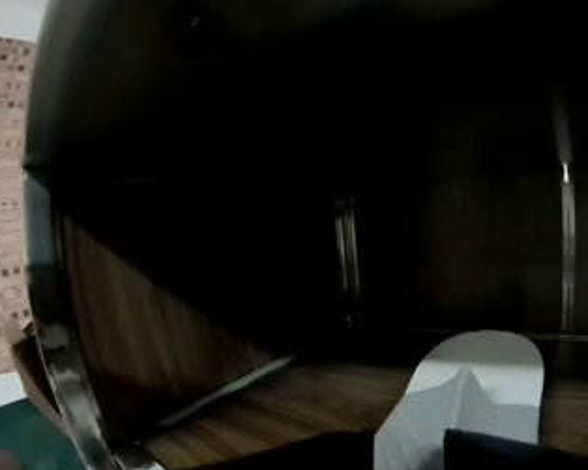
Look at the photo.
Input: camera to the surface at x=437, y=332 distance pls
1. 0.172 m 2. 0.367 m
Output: 2
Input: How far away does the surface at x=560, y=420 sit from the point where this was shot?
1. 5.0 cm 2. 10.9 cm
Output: 2
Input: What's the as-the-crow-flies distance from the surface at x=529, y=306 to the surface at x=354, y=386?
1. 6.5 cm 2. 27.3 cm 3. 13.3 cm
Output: 2
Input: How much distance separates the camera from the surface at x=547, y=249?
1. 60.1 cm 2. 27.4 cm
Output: 2
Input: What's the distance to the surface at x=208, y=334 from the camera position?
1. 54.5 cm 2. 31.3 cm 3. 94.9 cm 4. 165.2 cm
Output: 2
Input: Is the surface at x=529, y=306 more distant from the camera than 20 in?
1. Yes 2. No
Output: 2
